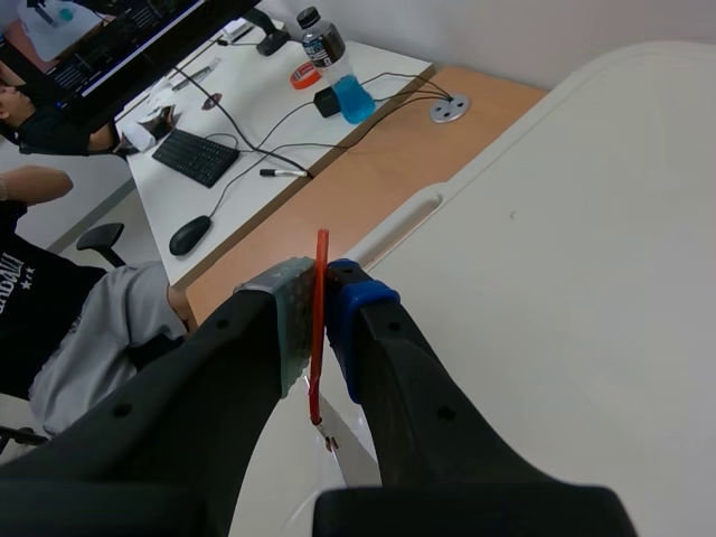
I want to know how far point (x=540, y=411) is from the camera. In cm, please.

24.4 centimetres

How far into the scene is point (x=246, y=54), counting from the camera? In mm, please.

1443 millimetres

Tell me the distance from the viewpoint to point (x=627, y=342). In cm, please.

24.4 centimetres

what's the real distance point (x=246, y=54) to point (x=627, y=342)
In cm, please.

151.2 centimetres

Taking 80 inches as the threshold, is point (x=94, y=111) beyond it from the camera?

No

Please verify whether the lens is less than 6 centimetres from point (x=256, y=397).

No

